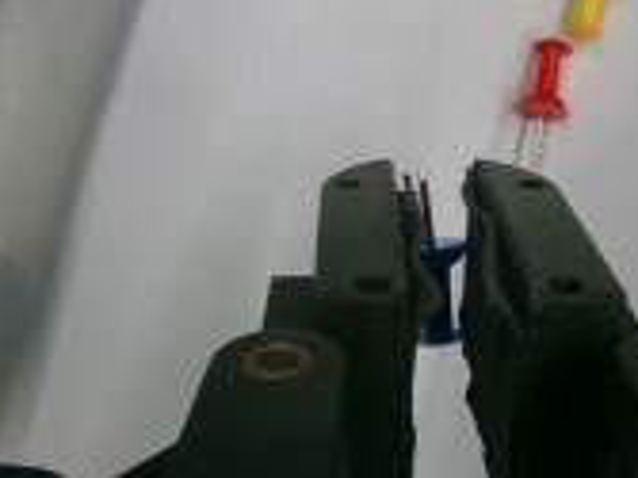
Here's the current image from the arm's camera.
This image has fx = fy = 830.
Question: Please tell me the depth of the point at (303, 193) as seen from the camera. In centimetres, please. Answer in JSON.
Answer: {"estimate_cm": 14.8}

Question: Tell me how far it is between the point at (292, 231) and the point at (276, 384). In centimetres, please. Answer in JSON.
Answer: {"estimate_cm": 7.9}

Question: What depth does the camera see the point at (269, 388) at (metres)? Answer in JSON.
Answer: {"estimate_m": 0.069}

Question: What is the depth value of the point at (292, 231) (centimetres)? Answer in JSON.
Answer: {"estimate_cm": 14.8}

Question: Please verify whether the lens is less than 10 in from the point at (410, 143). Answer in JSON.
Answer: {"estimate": true}

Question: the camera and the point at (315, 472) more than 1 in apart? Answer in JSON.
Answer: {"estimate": true}

